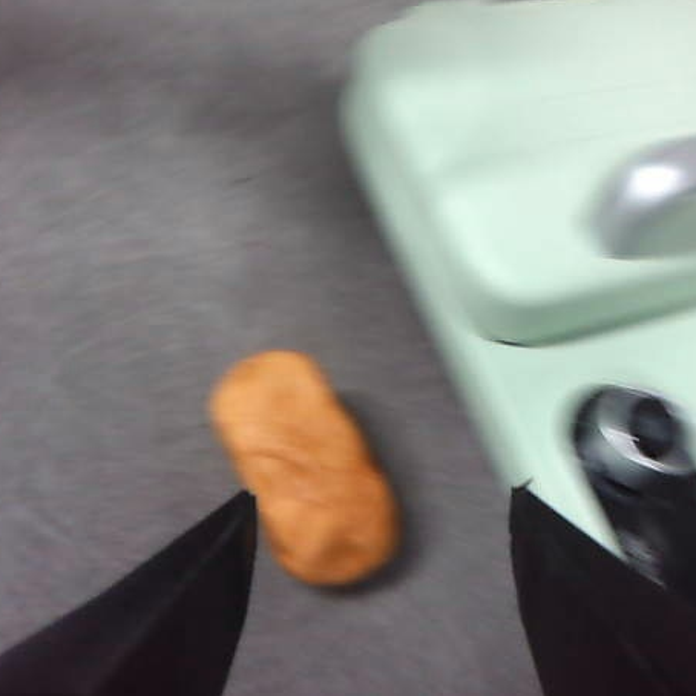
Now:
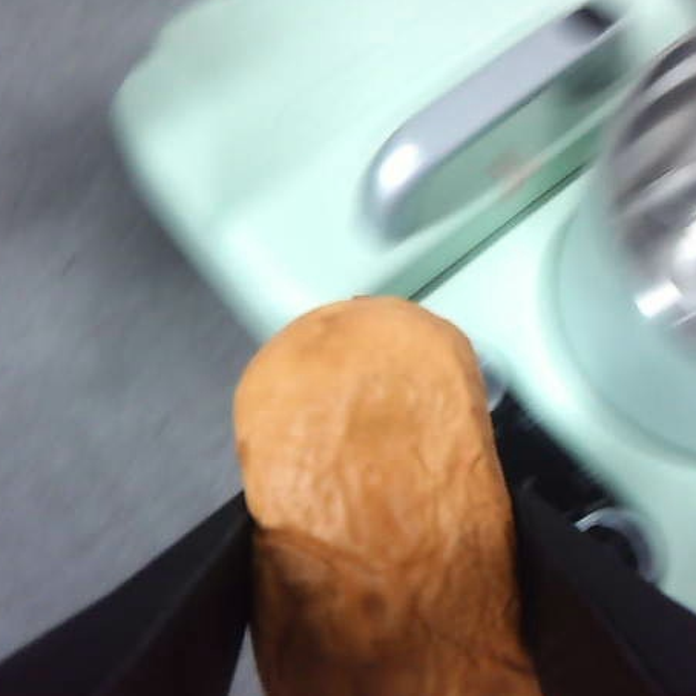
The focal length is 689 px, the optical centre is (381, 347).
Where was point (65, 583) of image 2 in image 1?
[124, 472]
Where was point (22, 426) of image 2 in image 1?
[144, 303]
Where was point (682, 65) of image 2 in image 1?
out of view
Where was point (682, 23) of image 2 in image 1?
out of view
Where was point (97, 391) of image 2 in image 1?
[230, 301]
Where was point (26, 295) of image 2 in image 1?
[198, 187]
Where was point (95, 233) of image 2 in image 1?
[284, 162]
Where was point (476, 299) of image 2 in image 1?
[671, 355]
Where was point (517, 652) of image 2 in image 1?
moved
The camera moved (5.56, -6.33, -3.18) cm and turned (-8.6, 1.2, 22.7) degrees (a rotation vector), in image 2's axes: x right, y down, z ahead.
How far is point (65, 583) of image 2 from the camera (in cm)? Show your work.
In image 1: (124, 472)
Lens distortion: small
Corrected for the turn = (124, 472) rotated by (8.6, -1.2, -22.7) degrees = (162, 460)
Disparity in y = 460 - 583 = -123 px
Pixels from centre = 460 - 347 = 113 px
Depth = (focal length · move down - pixels from centre · move ahead) / disparity = (689 · (-6.33) - 113 · (-3.18)) / (-123) = (-4361.37 - (-359.34)) / (-123) = -4002.03 / (-123) = 32.5 cm
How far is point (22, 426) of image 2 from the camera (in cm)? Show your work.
In image 1: (144, 303)
Lens distortion: small
Corrected for the turn = (144, 303) rotated by (8.6, -1.2, -22.7) degrees = (106, 300)
Disparity in y = 300 - 426 = -126 px
Pixels from centre = 300 - 347 = -47 px
Depth = (focal length · move down - pixels from centre · move ahead) / disparity = (689 · (-6.33) - (-47) · (-3.18)) / (-126) = (-4361.37 - 149.46) / (-126) = -4510.83 / (-126) = 35.8 cm
